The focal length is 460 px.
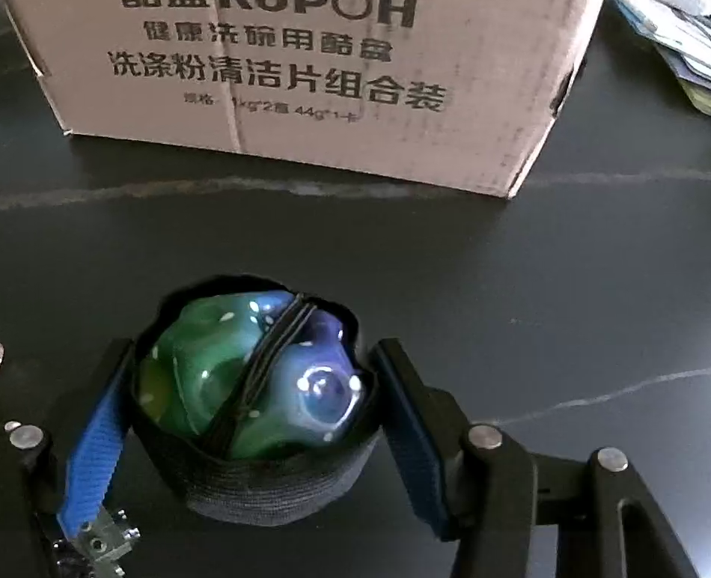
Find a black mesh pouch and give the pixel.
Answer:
(253, 393)

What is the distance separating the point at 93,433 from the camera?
0.244 feet

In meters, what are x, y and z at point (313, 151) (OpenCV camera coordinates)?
(-0.017, -0.059, 0.192)

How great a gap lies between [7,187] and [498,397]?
24.9 centimetres

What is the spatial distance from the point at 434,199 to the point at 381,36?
84 mm

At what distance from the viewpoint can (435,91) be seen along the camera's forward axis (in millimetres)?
153

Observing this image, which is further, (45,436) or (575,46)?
(575,46)

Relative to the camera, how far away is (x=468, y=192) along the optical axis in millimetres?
206

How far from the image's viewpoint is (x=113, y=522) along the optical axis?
114 millimetres

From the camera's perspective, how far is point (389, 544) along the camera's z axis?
0.137m

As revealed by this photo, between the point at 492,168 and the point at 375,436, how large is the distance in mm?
130

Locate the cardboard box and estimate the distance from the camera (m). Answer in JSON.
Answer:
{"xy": [306, 18], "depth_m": 0.130}

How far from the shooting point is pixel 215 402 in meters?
0.086

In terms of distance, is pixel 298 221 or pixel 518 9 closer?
pixel 518 9

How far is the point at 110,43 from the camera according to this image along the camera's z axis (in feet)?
0.467

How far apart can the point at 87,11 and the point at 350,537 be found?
0.692 ft

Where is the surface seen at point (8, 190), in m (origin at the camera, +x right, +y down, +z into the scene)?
(-0.175, -0.046, 0.182)

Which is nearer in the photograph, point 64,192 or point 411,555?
point 411,555

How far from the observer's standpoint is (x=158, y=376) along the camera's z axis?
3.50 inches
